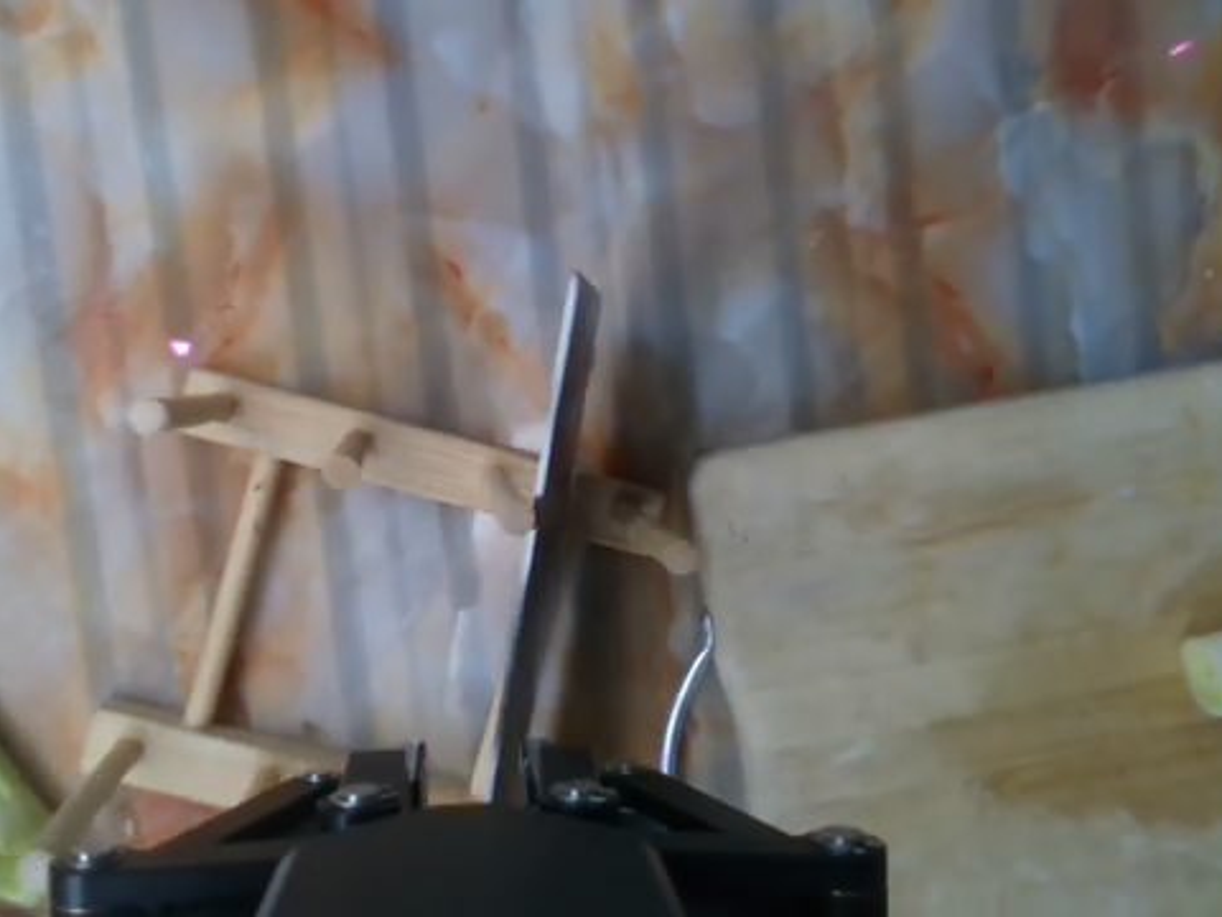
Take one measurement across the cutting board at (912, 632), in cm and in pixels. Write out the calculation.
Physical size: about 15.9 cm
Edges: (719, 632), (1202, 632)
Size in pixels = 1202 - 719 = 483 px
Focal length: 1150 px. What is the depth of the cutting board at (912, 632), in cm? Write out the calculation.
Distance = focal length * physical size / size in pixels = 1150 * 15.9 / 483 = 37.9 cm
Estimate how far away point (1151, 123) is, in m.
0.382
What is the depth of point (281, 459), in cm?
35.9
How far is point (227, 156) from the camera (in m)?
0.364
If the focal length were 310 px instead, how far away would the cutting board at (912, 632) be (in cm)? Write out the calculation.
Distance = focal length * physical size / size in pixels = 310 * 15.9 / 483 = 10.2 cm
